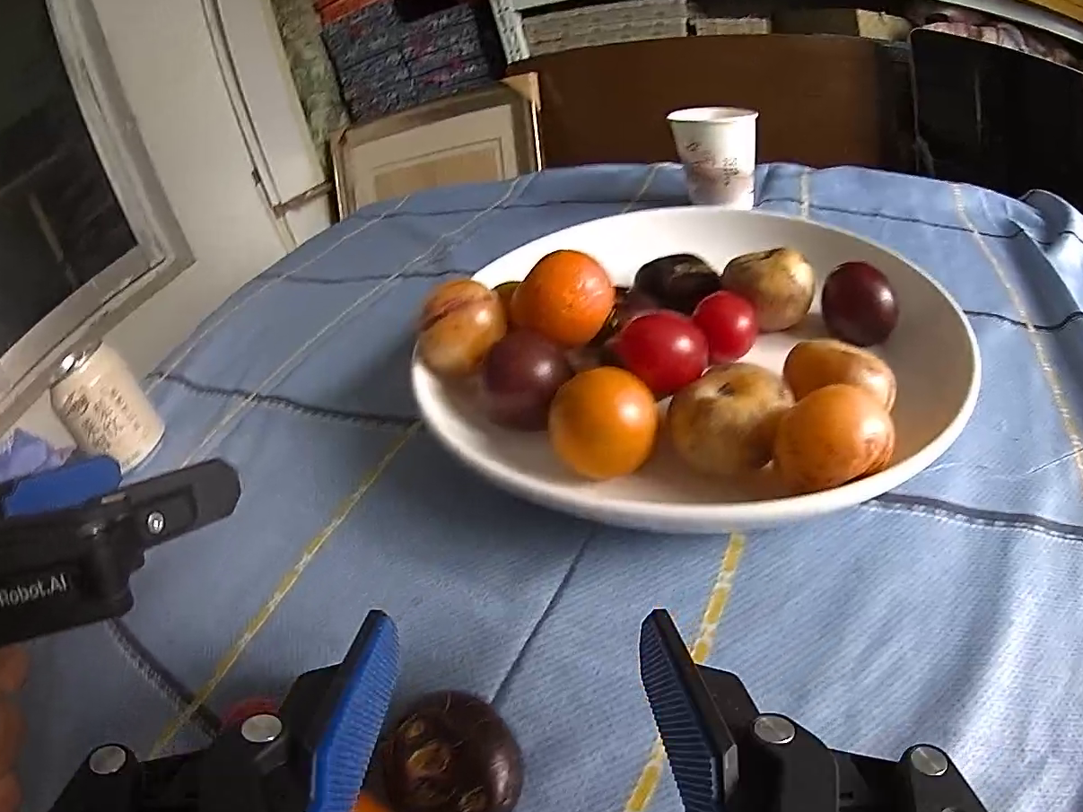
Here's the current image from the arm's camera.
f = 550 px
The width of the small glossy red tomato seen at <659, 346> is 3 centimeters.
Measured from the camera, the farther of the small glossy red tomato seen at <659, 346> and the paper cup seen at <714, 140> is the paper cup.
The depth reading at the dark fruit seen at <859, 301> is 21 centimeters.
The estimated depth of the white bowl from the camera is 18 centimeters.
